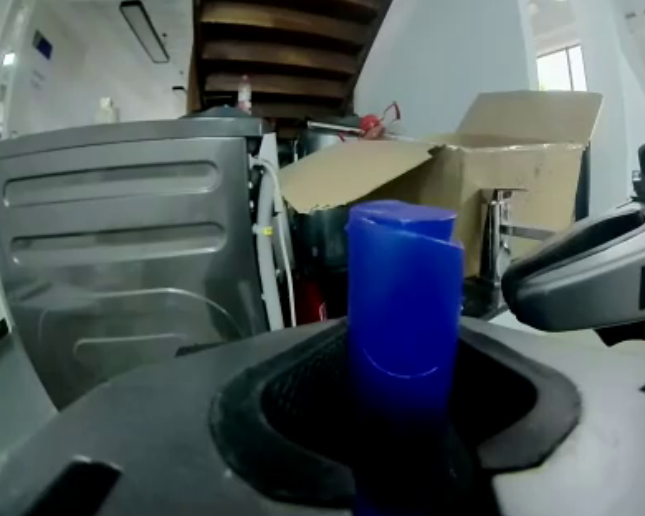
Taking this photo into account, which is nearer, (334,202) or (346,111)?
(334,202)

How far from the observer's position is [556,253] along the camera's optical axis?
91 mm

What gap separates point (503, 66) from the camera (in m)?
0.658

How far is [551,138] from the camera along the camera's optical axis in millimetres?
495

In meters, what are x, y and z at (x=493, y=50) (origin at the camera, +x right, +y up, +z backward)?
(0.713, 0.896, -0.667)

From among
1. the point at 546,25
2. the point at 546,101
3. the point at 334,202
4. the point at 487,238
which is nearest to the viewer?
the point at 334,202

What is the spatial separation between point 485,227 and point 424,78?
1265 millimetres

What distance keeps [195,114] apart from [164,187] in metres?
0.856

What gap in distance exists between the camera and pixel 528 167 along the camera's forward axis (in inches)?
14.51

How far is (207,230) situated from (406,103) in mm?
1514

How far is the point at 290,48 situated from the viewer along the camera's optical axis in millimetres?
1470

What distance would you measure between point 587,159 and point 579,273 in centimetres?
179.1

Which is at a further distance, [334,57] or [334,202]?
[334,57]

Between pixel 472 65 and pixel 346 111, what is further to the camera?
pixel 346 111

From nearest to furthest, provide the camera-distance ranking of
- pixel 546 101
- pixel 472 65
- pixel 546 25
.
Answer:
pixel 546 101, pixel 472 65, pixel 546 25

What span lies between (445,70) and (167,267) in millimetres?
1438

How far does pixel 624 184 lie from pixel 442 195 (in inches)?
59.73

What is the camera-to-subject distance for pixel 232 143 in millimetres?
374

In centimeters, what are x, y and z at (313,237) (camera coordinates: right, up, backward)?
(-5.1, 11.1, -139.0)

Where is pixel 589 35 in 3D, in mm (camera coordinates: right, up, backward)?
(1564, 1292, -539)

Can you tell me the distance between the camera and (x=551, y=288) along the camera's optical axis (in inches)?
2.96

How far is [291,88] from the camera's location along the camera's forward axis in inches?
69.90

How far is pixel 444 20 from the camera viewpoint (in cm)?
83.7
